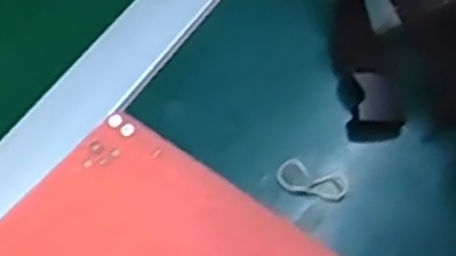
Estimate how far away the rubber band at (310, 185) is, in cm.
43.8
